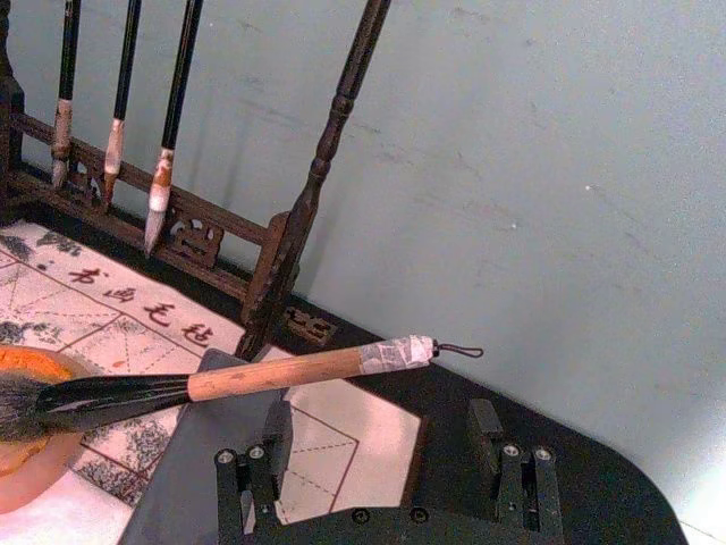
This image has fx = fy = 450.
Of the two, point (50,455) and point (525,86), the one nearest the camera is point (50,455).
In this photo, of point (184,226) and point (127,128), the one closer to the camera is point (184,226).
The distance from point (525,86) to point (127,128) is 385 millimeters.
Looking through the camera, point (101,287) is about 359 millimeters away.
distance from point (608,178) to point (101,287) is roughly 415 millimeters
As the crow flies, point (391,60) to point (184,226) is 212 millimeters.
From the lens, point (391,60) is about 364 millimeters away.
